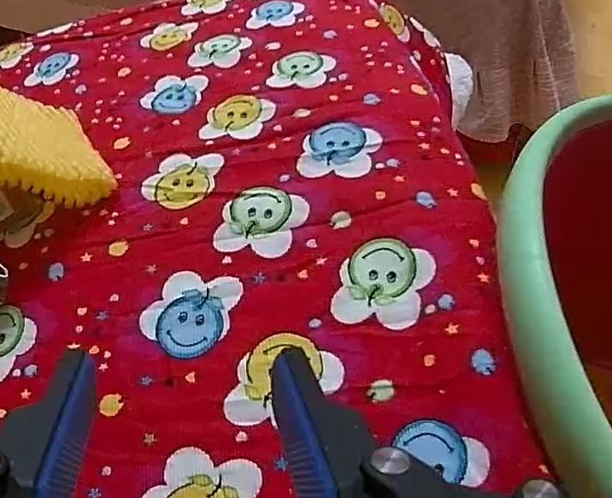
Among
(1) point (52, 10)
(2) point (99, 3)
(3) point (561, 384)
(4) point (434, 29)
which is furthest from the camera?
(1) point (52, 10)

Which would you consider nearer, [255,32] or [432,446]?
[432,446]

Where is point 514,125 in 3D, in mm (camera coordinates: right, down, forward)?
(362, -200, 828)

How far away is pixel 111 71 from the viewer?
0.310 m

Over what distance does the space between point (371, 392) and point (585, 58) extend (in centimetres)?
137.0

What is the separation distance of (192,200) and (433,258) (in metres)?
0.109

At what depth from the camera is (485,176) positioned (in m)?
0.910

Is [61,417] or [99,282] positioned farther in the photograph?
[99,282]

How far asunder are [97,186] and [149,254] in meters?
0.046

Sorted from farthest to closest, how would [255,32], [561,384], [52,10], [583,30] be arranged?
1. [583,30]
2. [52,10]
3. [255,32]
4. [561,384]

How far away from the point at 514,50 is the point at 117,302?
0.738 m

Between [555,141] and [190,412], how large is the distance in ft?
0.606

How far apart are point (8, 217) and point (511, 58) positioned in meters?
0.748

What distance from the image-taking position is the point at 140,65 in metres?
0.308

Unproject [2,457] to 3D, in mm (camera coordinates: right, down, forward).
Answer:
(-47, 35, 69)

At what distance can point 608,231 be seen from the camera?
0.280 meters

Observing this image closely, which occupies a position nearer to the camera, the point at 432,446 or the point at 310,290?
the point at 432,446

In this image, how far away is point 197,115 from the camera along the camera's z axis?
0.884ft

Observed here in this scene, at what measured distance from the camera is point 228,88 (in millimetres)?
281

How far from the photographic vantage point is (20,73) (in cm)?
32.8

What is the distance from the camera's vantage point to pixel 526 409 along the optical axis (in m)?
0.156

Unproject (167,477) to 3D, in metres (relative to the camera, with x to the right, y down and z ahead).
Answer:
(-0.042, 0.076, 0.158)

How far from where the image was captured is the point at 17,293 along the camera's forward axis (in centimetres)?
20.7
